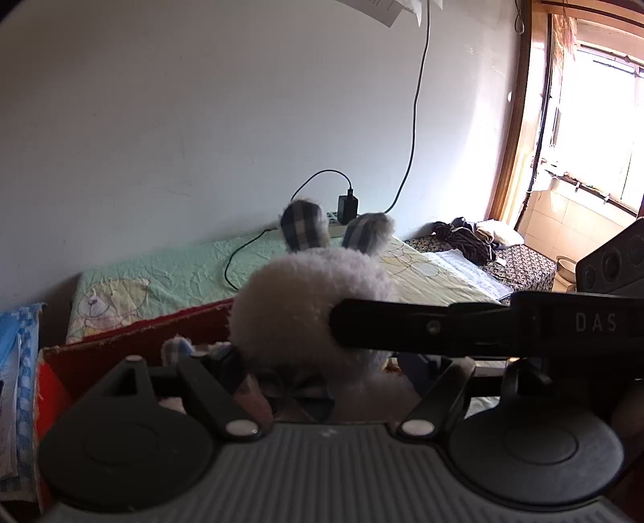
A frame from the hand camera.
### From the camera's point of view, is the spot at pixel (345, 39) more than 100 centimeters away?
no

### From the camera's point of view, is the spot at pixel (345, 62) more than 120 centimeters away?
no

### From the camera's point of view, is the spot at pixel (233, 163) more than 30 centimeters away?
yes

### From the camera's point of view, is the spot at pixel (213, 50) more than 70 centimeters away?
no

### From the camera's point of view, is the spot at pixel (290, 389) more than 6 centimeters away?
yes

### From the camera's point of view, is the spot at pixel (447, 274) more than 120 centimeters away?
no

